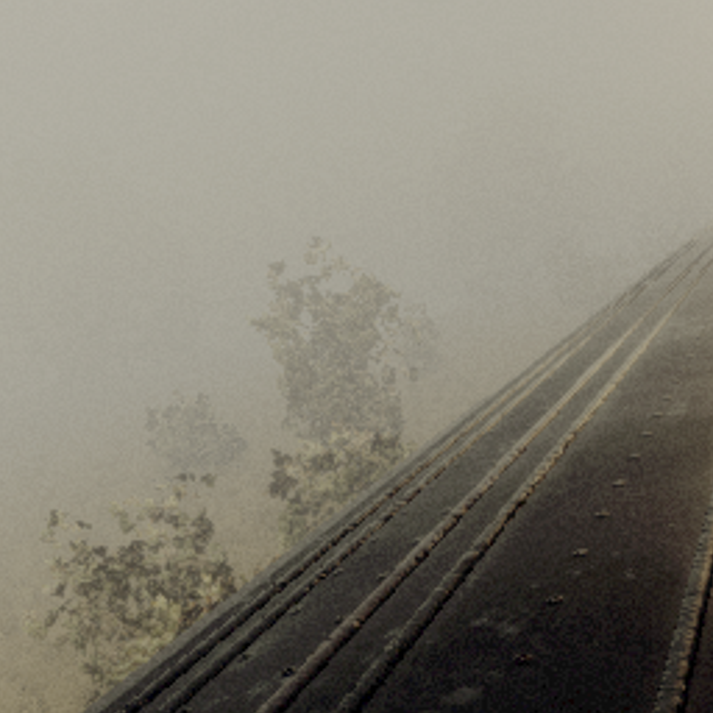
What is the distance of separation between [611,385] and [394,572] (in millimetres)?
2439

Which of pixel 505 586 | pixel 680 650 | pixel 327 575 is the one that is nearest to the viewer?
pixel 680 650

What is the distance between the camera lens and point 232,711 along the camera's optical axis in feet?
8.80

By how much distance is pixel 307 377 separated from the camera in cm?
2392

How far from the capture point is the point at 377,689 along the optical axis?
7.82ft

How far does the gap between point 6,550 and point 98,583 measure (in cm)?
1787

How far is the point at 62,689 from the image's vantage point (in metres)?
16.9

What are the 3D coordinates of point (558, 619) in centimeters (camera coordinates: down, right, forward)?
(75, 58, 243)

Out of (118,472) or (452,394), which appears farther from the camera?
(118,472)

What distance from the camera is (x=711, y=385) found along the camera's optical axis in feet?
15.1

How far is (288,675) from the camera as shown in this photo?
278cm

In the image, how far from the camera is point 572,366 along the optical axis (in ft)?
22.1

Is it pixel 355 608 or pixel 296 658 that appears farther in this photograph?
pixel 355 608

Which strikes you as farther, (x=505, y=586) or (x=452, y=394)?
(x=452, y=394)

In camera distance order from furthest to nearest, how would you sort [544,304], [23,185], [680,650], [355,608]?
[23,185] → [544,304] → [355,608] → [680,650]
